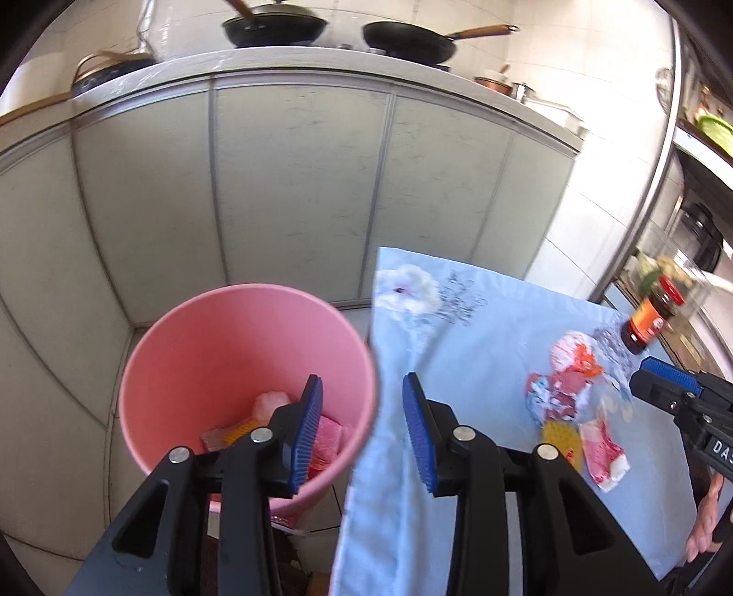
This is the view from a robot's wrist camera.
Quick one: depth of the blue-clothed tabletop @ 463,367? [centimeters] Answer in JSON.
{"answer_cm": 26}

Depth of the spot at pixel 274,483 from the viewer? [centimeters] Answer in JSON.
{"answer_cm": 6}

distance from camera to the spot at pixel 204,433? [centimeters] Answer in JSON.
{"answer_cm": 31}

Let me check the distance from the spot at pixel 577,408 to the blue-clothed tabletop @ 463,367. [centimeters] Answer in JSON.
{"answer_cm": 12}

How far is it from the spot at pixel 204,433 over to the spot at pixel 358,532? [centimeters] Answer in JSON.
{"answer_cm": 27}

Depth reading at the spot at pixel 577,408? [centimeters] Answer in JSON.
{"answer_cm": 19}

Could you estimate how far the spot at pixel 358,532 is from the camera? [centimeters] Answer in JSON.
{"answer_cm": 14}

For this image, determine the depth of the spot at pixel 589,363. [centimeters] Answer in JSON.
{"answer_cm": 23}

